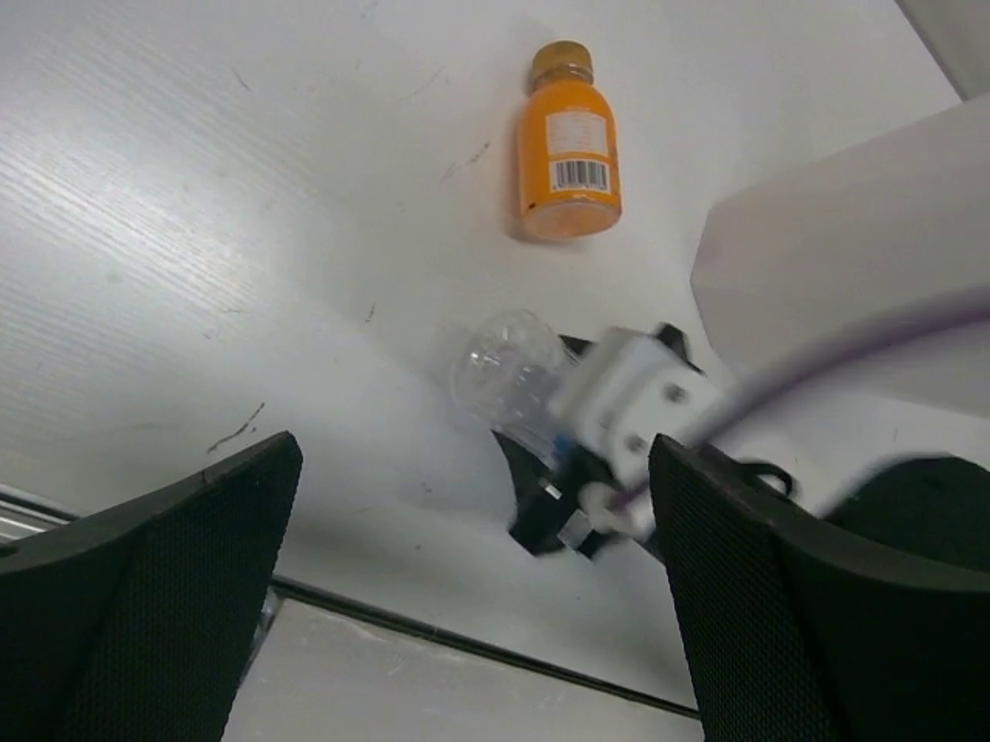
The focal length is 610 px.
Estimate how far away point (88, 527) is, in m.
0.089
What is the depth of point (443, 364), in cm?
40.0
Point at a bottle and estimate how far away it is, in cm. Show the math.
Pixel: (565, 139)
Edges: (557, 43), (573, 237)
Size in the image = √((573 - 557)² + (237 - 43)²) = 195 px
True size ≈ 12.2 cm
Distance = focal length · true size / size in the image = 610 · 12.2 / 195 = 38.2 cm
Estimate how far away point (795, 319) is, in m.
0.404
